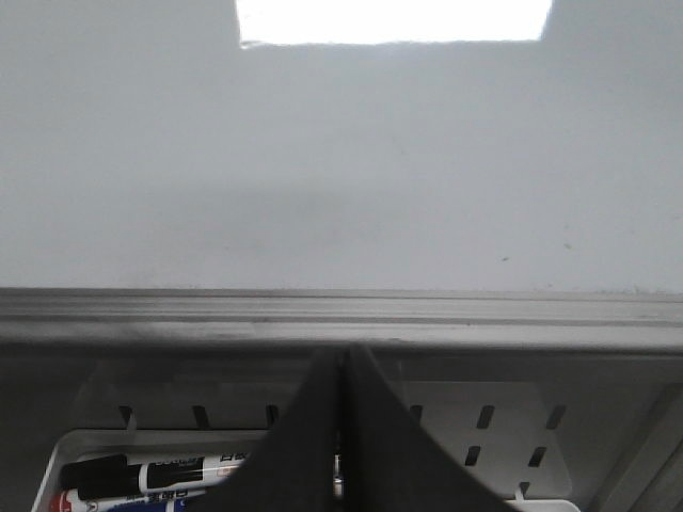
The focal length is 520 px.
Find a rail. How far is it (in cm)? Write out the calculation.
Pixel: (342, 309)
Edge pixels: (341, 291), (341, 344)
Apparent size = 344 - 291 = 53 px
Physical size ≈ 2.0 cm
Distance from the camera = focal length * physical size / apparent size = 520 * 2.0 / 53 = 19.6 cm
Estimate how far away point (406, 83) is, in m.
0.200
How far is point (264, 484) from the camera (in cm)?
6.7
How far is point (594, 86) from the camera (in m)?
0.201
